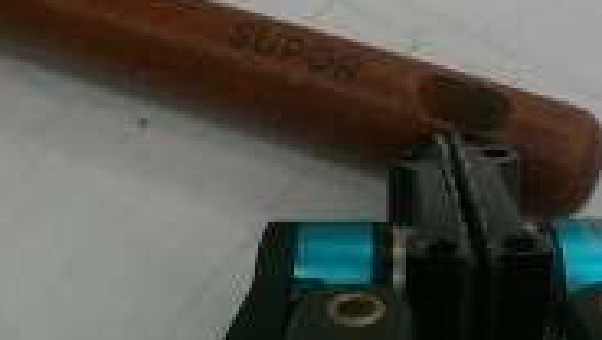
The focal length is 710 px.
Between pixel (433,184) and pixel (175,109), what's closest to the camera? Answer: pixel (433,184)
Estimate how far pixel (309,250) lies from pixel (459,269) in the physical scene. Report lengths in centimetres. Answer: about 1.9 centimeters
whether pixel (40,138) is farther from the viewer than pixel (309,250) Answer: yes
what depth is pixel (148,204) at
Report lengths in centimetres. Answer: about 12.0 centimeters
